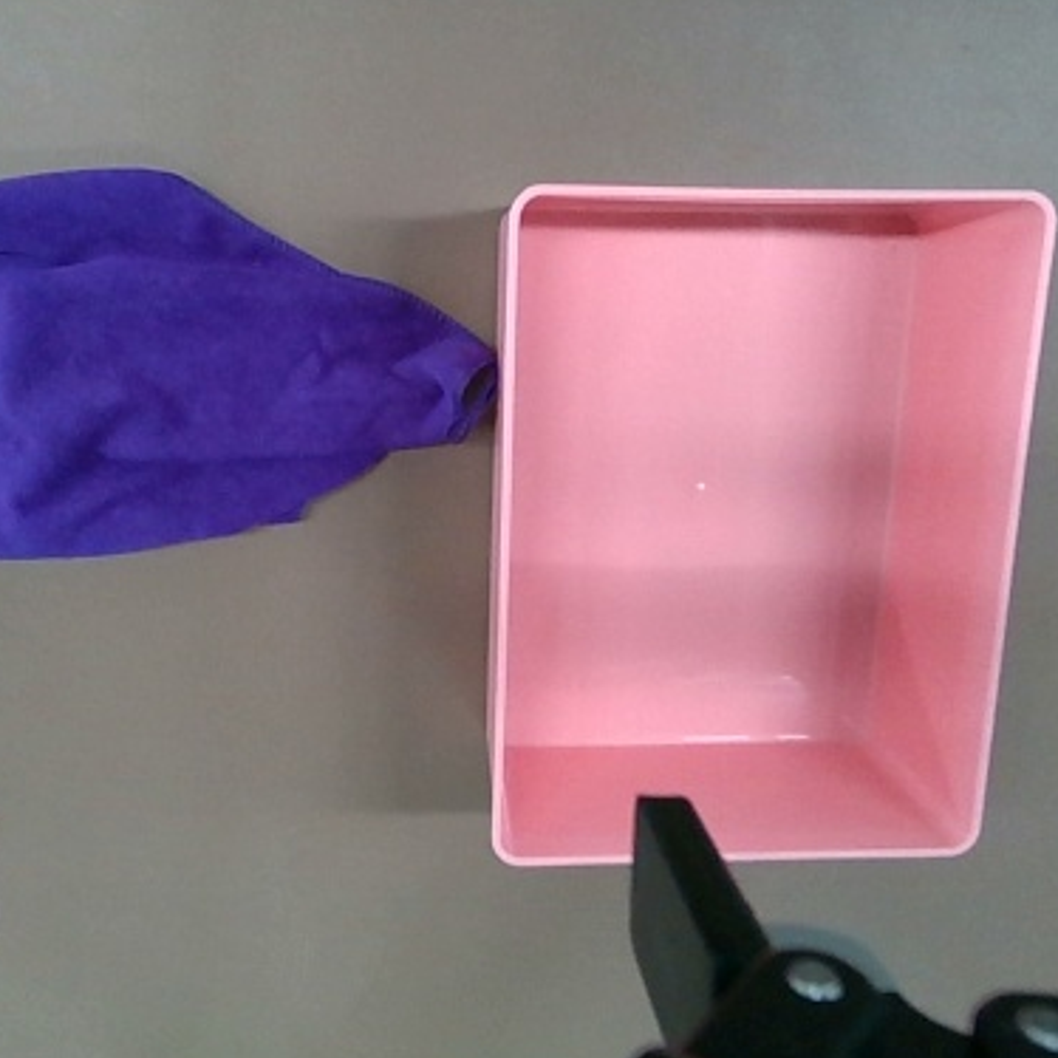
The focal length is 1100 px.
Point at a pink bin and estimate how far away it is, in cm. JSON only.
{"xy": [1000, 530], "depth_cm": 52.2}
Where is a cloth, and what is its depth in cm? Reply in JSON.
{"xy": [120, 405], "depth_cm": 57.2}
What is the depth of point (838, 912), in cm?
65.0
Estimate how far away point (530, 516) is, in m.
0.593
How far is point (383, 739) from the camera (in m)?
0.618
